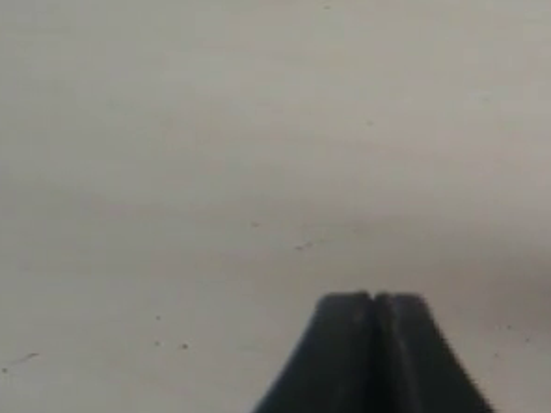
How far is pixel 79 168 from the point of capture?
1.373 feet

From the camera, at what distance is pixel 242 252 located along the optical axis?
0.382 meters

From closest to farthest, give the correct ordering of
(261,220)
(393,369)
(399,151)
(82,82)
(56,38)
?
1. (393,369)
2. (261,220)
3. (399,151)
4. (82,82)
5. (56,38)

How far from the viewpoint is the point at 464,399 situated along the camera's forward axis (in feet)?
0.296

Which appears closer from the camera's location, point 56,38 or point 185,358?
point 185,358

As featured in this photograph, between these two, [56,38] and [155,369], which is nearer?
[155,369]

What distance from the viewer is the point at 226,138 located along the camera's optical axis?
440mm

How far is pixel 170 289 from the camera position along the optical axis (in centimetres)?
36.6

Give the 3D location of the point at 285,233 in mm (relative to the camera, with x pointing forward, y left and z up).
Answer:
(392, -4, -11)

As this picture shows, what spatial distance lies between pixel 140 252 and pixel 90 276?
2.2 cm

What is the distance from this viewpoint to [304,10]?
53.9cm

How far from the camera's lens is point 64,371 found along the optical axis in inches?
13.23

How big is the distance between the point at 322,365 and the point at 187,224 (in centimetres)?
30.1

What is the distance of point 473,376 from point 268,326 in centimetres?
7.8

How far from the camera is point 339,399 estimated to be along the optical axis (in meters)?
0.091

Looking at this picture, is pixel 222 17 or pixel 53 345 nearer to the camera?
pixel 53 345

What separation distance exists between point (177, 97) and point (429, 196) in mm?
138

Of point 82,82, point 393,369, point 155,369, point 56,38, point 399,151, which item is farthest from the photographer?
point 56,38

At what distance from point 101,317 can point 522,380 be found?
0.516 feet

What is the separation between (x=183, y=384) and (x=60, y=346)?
0.047 meters

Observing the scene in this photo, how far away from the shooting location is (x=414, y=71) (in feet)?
1.623

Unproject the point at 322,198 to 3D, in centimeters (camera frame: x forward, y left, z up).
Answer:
(41.1, -2.1, 0.4)

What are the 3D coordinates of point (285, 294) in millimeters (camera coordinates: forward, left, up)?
(366, -4, -34)
